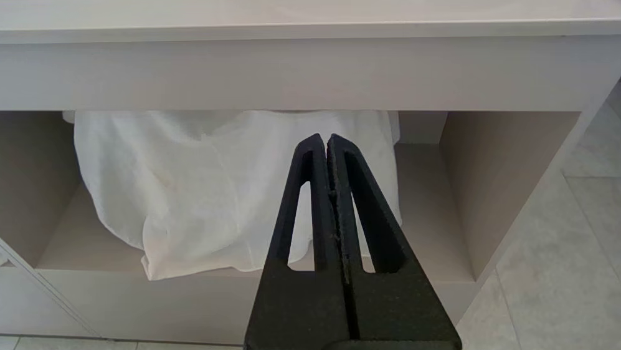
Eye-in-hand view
(1) In terms of depth, which comes first from the camera: pixel column 86, row 224 or pixel column 514, row 189?
Solution: Pixel column 514, row 189
(2) distance from camera to pixel column 543, row 308?
Solution: 108.9 centimeters
(3) Would you say pixel column 407, row 173 is behind pixel column 562, row 183, depth-wise, from the camera's view? (Y/N)
Solution: N
(4) How far does pixel column 42, row 89 lie from the point of view of this shot?
Solution: 40.6 centimeters
